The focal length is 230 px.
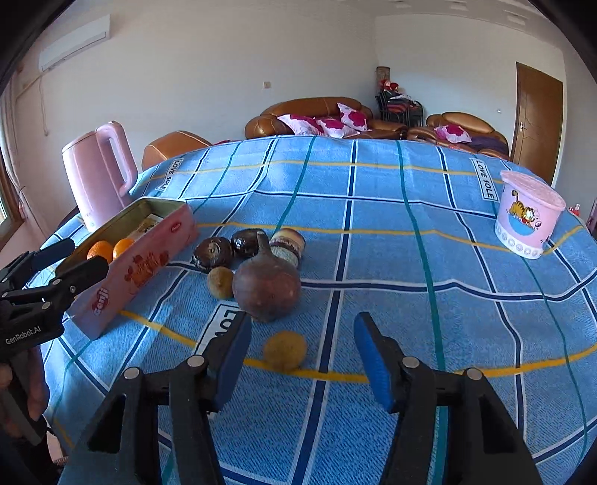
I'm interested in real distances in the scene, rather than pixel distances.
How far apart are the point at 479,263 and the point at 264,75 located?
290.6cm

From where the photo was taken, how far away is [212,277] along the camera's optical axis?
0.588ft

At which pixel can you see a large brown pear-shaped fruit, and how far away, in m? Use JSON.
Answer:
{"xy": [267, 285], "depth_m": 0.148}

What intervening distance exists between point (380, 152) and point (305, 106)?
260.8 centimetres

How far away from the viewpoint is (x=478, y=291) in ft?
0.515

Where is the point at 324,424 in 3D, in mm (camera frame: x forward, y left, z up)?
(105, -13, -96)

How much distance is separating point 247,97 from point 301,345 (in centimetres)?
276.4

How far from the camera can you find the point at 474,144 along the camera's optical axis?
2.110 m

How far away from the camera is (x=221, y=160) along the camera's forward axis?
0.408 m

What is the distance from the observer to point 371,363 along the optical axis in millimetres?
84

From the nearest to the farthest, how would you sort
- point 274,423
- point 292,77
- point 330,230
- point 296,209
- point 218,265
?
point 274,423
point 218,265
point 330,230
point 296,209
point 292,77

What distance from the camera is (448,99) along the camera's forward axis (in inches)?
97.62

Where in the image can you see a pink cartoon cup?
(530, 220)

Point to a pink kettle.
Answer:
[99, 175]

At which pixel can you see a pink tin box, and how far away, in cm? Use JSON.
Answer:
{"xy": [142, 269], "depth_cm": 20.3}

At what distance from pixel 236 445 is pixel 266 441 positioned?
1.8 cm

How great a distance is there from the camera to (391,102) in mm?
2869

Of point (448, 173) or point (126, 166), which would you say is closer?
point (448, 173)

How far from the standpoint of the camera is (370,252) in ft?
0.692

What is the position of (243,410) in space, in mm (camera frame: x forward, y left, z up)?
(115, 36, -94)

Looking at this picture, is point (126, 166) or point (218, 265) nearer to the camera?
point (218, 265)
